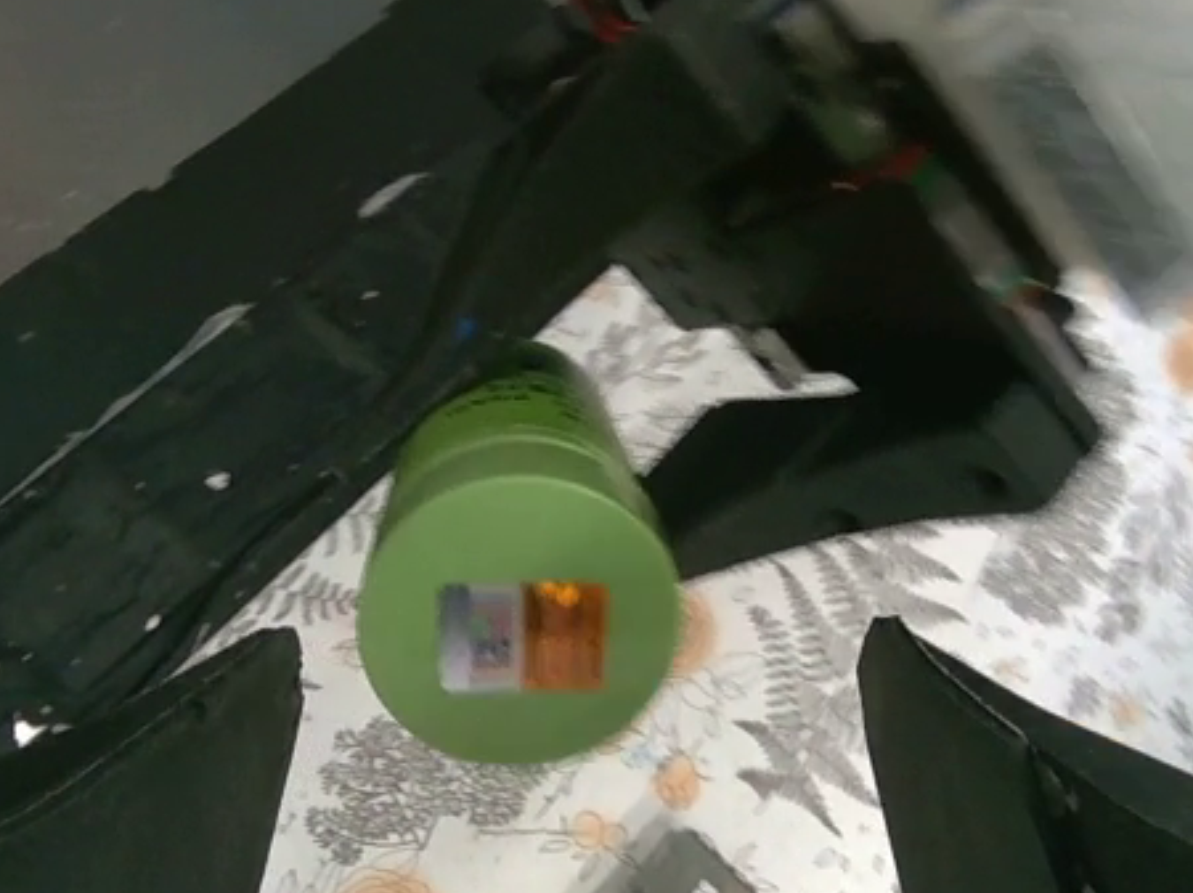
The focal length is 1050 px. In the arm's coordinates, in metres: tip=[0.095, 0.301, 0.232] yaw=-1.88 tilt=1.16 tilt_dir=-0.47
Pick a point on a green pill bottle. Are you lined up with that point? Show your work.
Green pill bottle: at (520, 602)
Spot straight below the gripper: (561, 660)
Gap right in the picture ≈ -0.008 m
Gap up in the picture ≈ 0.007 m
Picture right, in the arm's axes = (cos(yaw), sin(yaw)) = (cos(-1.88), sin(-1.88)) = (-0.304, -0.953)
Picture up, in the arm's axes = (-sin(yaw), cos(yaw)) = (0.953, -0.304)
Move = gap right · picture right + gap up · picture up = -0.008 · (-0.304, -0.953) + 0.007 · (0.953, -0.304) = (0.009, 0.005) m
Target = tip + move = (0.095, 0.301) + (0.009, 0.005) = (0.104, 0.306) m
Length of the move = √(0.009² + 0.005²) = 0.010 m
Lined up (within 0.02 m)? 0.010 < 0.02, so yes
